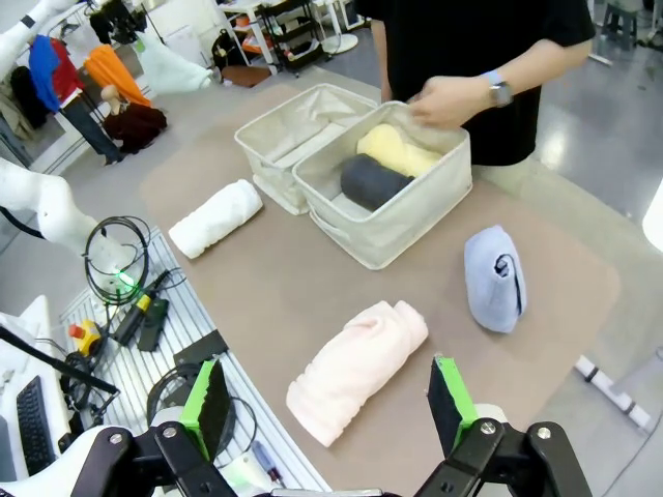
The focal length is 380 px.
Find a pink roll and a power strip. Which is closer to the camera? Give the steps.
Pink roll: pixel (357, 368), depth ≈ 50.1 cm
Power strip: pixel (135, 305), depth ≈ 94.0 cm
Comparison: 50.1 < 94.0
Closer: pink roll
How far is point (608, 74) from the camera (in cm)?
216.6
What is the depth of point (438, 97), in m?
0.545
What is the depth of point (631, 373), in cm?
114.4
